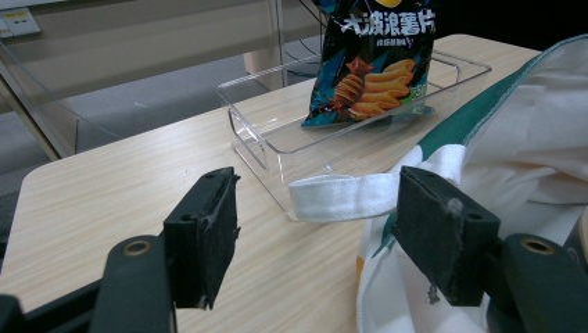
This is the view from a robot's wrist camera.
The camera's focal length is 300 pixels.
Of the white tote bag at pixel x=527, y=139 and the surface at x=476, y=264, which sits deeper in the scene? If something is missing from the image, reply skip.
white tote bag at pixel x=527, y=139
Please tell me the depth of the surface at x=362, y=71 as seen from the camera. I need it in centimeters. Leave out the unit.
31.2
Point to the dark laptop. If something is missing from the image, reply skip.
skip
